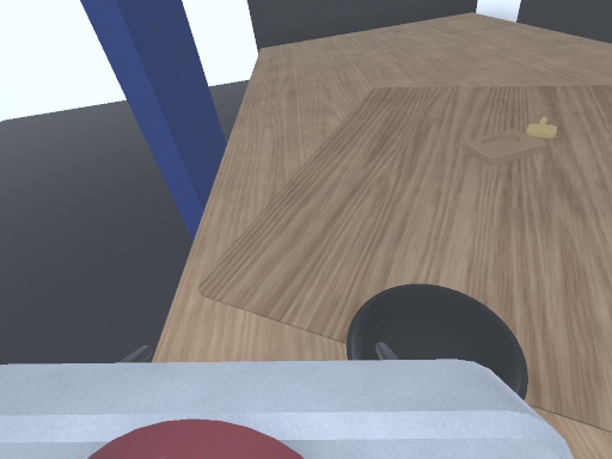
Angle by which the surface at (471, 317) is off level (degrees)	76 degrees
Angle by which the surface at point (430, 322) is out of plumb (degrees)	90 degrees
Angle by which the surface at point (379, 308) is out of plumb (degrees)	14 degrees
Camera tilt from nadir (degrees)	52 degrees
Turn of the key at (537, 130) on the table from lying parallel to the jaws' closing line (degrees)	56 degrees
